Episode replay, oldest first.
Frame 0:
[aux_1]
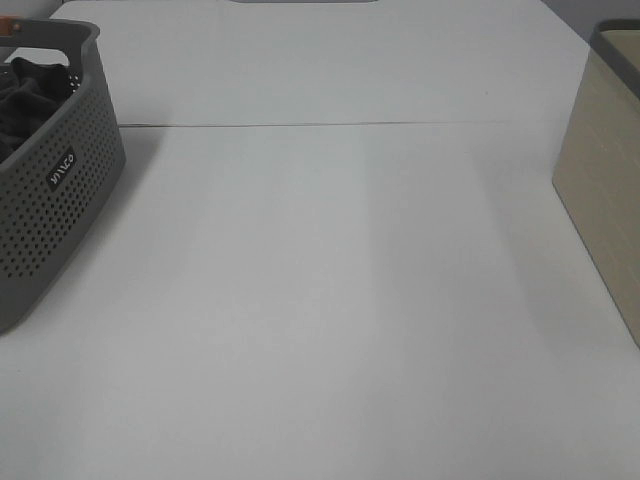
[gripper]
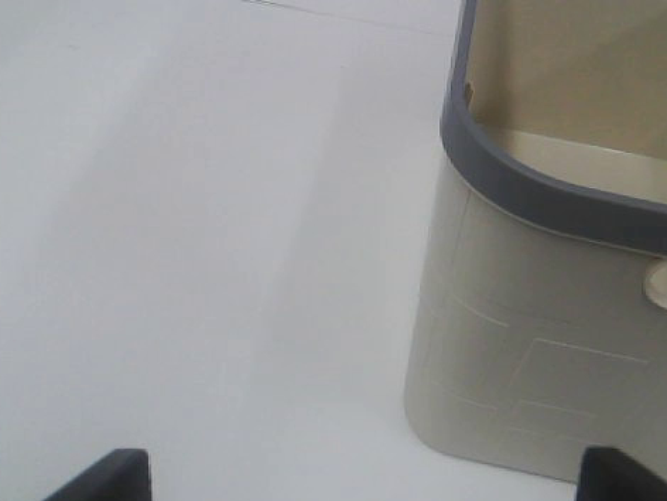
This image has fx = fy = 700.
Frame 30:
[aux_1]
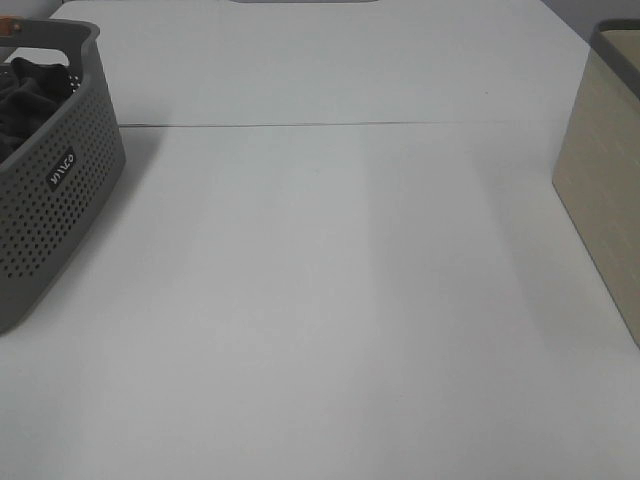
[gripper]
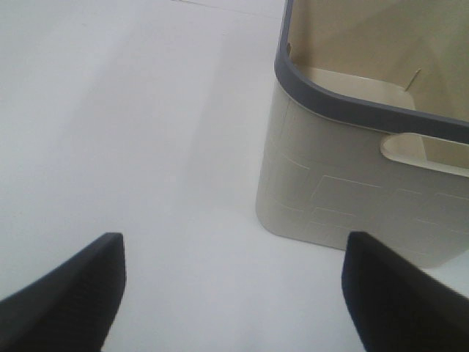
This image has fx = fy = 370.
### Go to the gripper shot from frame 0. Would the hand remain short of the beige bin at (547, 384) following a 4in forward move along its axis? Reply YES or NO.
YES.

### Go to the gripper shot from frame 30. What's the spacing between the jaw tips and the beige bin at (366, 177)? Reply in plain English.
Straight-line range from the fingertips to the beige bin at (366, 177): 7.6in.

